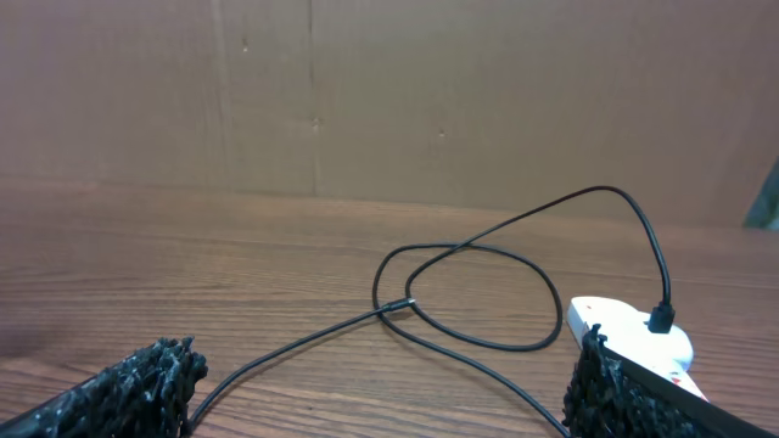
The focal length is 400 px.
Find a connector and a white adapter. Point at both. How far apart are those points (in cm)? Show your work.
Connector: pixel (661, 318), depth ≈ 28.4 cm
White adapter: pixel (659, 351), depth ≈ 27.9 cm
Difference in the image plane ≈ 2.3 cm
Depth difference = 28.4 − 27.9 = 0.5 cm
Distance = √(difference in the image plane² + depth difference²) = √(2.3² + 0.5²) = 2.4 cm
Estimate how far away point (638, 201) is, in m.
0.601
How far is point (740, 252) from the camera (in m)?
0.528
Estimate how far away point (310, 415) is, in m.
0.284
